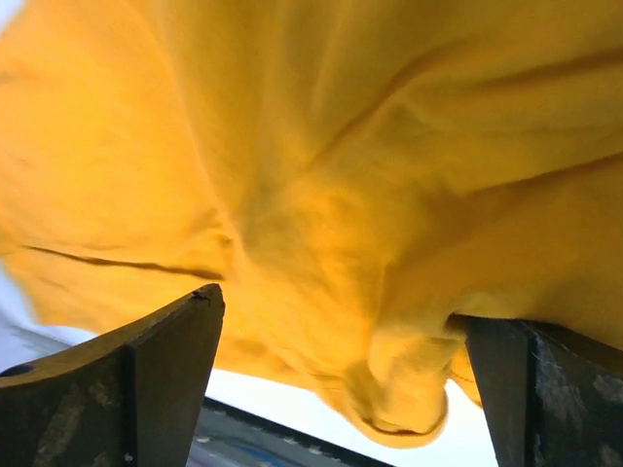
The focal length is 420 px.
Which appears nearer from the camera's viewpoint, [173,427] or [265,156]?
[173,427]

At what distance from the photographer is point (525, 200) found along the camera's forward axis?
0.105m

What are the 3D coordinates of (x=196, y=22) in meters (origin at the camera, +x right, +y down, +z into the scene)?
(-0.034, -0.063, 0.128)

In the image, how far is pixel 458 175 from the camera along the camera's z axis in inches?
4.40

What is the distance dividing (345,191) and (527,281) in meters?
0.059

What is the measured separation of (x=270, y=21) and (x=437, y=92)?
0.179 ft

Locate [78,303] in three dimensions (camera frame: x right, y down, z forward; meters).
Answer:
(-0.190, 0.057, 0.357)

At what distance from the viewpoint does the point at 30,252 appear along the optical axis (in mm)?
348

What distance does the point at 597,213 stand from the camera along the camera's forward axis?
0.094 m

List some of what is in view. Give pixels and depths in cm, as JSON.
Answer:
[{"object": "cloth", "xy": [472, 146], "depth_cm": 10.6}]

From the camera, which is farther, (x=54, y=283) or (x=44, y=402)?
(x=54, y=283)

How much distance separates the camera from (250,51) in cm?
13.0

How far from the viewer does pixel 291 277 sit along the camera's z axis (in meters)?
0.162

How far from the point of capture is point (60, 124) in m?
0.221

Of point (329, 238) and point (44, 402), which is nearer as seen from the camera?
point (44, 402)

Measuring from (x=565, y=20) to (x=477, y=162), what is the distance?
0.036 m

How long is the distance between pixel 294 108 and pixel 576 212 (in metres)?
0.081

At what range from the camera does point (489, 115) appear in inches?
3.90
